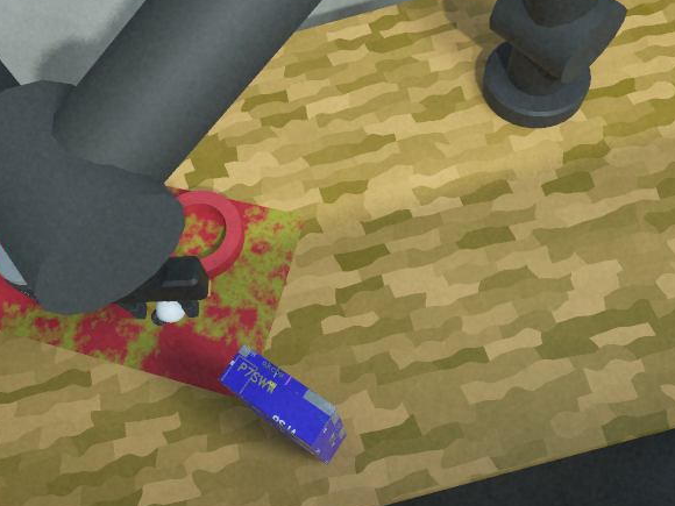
the bulb at (167, 313) depth estimate: 58.7 cm
measured distance the box at (285, 404) to the bulb at (167, 313): 13.4 cm
distance from camera to the box at (285, 404): 55.9 cm
